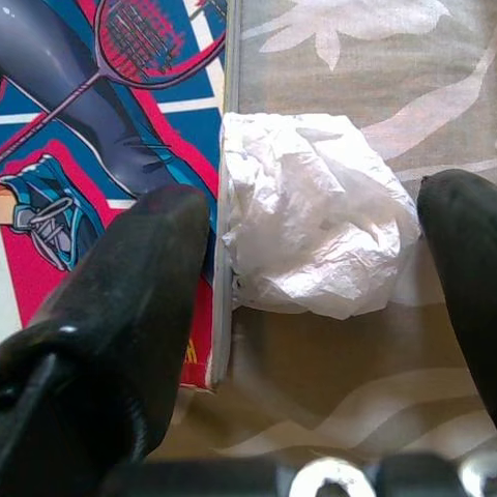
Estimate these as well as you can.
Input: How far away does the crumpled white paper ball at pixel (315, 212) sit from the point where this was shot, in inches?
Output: 3.5 in
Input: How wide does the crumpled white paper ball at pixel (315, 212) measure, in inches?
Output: 1.8 in
